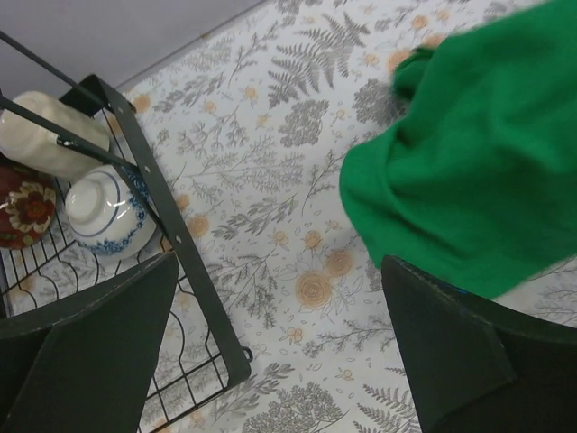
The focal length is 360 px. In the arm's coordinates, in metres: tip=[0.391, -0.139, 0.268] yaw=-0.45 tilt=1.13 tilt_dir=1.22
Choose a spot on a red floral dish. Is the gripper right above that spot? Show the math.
Red floral dish: pixel (22, 207)
Going straight down, the gripper lands at: (325, 290)
Gap right in the picture ≈ -0.373 m
Gap up in the picture ≈ 0.100 m
Picture right, in the arm's axes = (cos(yaw), sin(yaw)) = (cos(-0.45), sin(-0.45)) = (0.900, -0.435)
Picture up, in the arm's axes = (-sin(yaw), cos(yaw)) = (0.435, 0.900)
Move = gap right × picture right + gap up × picture up = -0.373 × (0.900, -0.435) + 0.100 × (0.435, 0.900) = (-0.292, 0.252) m
Target = tip + move = (0.391, -0.139) + (-0.292, 0.252) = (0.099, 0.113) m
Distance to move = √((-0.292)² + 0.252²) = 0.386 m
Lined up (within 0.02 m)? 0.386 ≥ 0.02, so no
